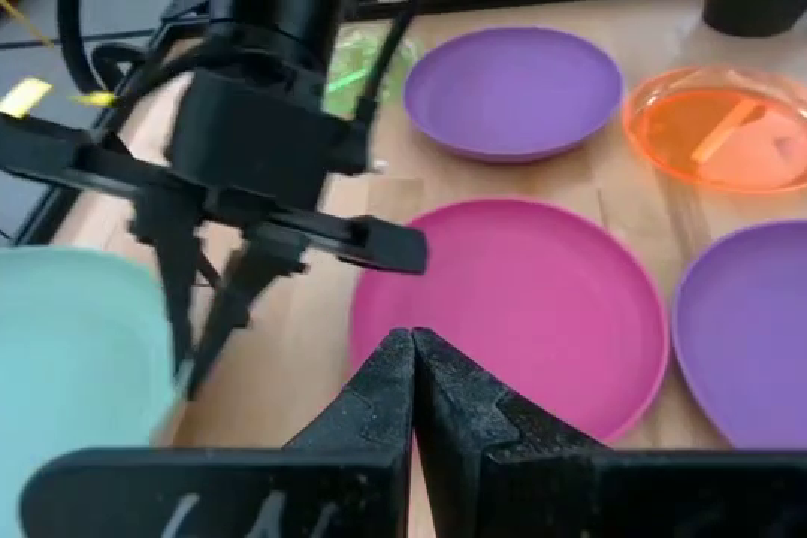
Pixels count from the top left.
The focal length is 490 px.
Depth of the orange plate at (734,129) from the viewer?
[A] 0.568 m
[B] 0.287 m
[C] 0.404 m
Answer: [C]
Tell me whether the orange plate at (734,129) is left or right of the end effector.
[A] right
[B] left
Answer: [A]
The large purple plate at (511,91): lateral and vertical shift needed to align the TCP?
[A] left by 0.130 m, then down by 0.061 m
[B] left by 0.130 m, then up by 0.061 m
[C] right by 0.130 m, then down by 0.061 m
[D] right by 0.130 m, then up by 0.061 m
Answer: [D]
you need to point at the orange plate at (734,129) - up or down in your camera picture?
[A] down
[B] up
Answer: [B]
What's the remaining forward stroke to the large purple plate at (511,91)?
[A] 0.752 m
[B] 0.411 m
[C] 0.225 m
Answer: [B]
